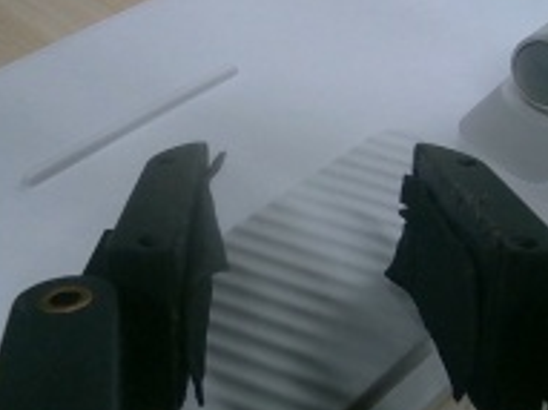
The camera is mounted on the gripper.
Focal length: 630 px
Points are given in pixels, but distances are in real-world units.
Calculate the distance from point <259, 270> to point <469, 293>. Around 4.7cm.
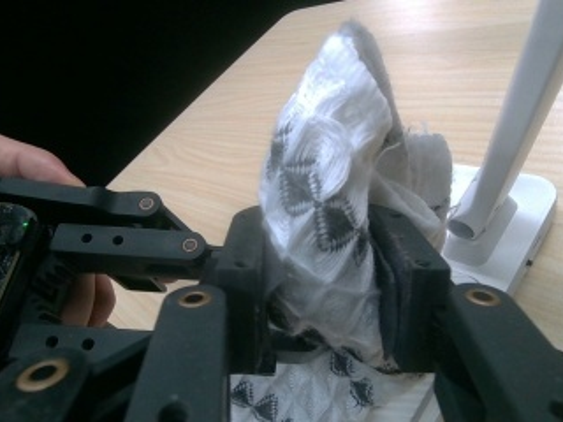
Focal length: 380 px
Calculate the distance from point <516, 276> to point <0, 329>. Around 20.5cm.
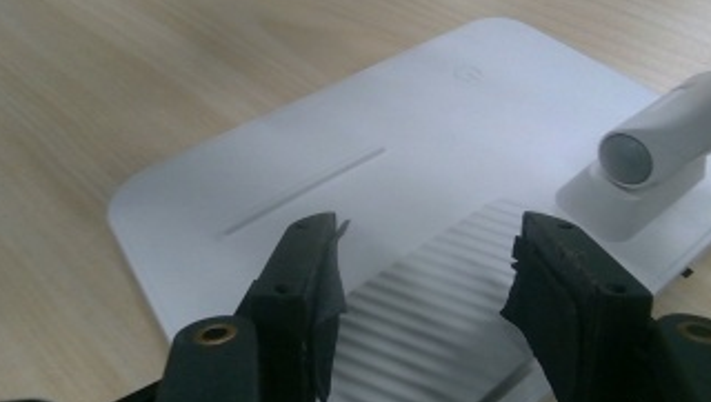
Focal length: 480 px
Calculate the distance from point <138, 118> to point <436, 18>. Around 13.5cm.
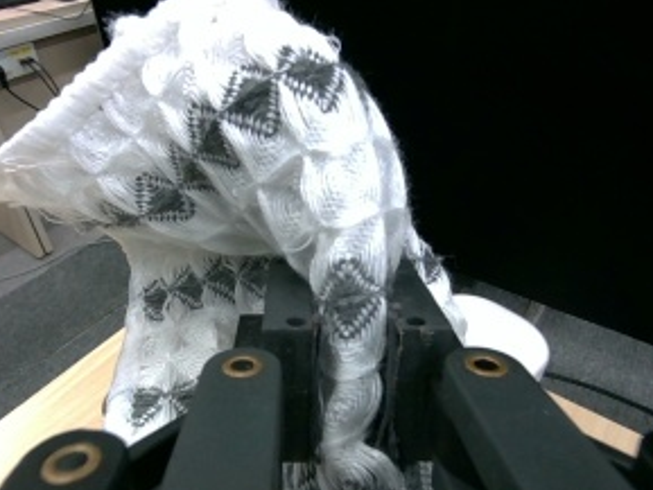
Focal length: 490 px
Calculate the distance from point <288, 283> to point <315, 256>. Around 0.9cm.
